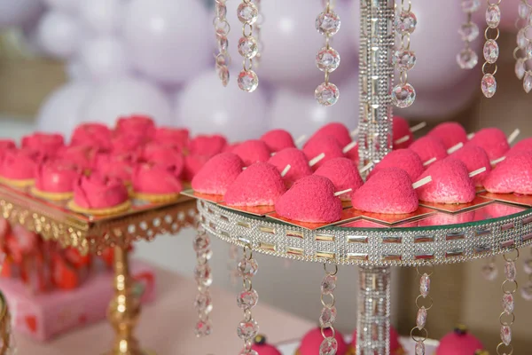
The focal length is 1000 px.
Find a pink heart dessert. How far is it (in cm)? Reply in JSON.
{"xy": [387, 193], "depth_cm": 74.3}
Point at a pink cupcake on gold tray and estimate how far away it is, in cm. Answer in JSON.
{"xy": [99, 195], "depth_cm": 93.8}
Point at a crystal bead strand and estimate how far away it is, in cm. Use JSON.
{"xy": [203, 283], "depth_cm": 83.2}
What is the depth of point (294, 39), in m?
1.10
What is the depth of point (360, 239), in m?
0.72
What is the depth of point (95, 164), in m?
1.06
